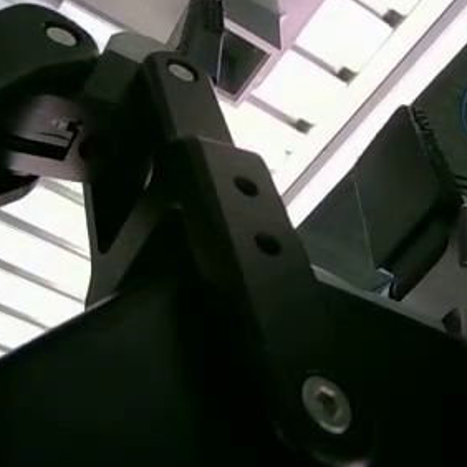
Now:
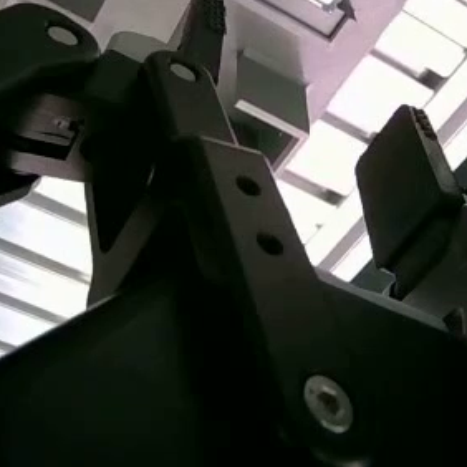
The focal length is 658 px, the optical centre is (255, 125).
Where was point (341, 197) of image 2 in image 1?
[310, 126]
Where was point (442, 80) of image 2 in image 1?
[401, 18]
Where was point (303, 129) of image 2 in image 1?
[275, 47]
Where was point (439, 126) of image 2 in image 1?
[397, 61]
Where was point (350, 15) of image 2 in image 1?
out of view
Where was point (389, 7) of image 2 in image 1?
out of view
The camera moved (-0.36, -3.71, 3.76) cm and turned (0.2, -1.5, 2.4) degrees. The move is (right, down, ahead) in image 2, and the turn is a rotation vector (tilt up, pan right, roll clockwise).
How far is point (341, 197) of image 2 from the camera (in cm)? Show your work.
In image 1: (310, 126)
Lens distortion: small
Corrected for the turn = (310, 126) rotated by (-0.2, 1.5, -2.4) degrees = (327, 126)
Shift in y = 126 - 197 = -71 px
Pixels from centre = 126 - 125 = 1 px
Depth = (focal length · move down - pixels from centre · move ahead) / shift = (658 · (-3.71) - 1 · 3.76) / (-71) = (-2441.18 - 3.76) / (-71) = -2444.94 / (-71) = 34.4 cm
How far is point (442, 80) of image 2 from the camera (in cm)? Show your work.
In image 1: (401, 18)
Lens distortion: small
Corrected for the turn = (401, 18) rotated by (-0.2, 1.5, -2.4) degrees = (414, 13)
Shift in y = 13 - 80 = -67 px
Pixels from centre = 13 - 125 = -112 px
Depth = (focal length · move down - pixels from centre · move ahead) / shift = (658 · (-3.71) - (-112) · 3.76) / (-67) = (-2441.18 - (-421.12)) / (-67) = -2020.06 / (-67) = 30.2 cm
